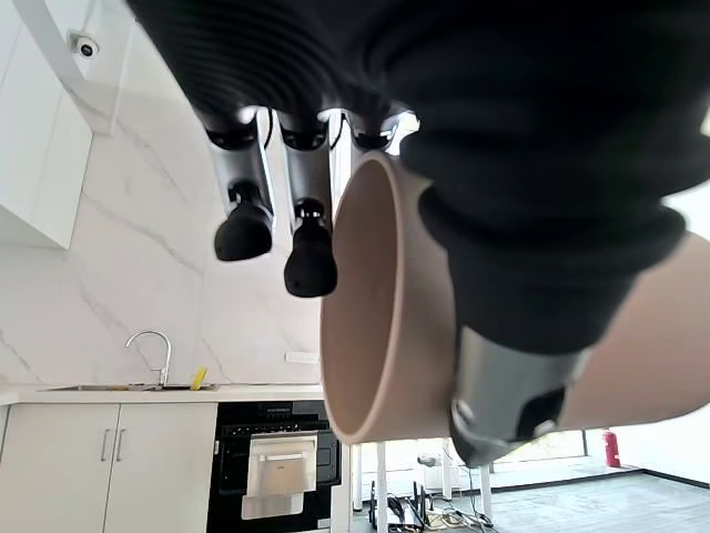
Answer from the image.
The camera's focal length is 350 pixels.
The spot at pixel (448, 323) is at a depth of 92 mm.
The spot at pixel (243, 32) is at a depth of 65 mm.
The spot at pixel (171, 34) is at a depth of 66 mm.
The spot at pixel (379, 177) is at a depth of 127 mm.
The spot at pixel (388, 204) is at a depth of 137 mm.
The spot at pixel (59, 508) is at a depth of 1421 mm.
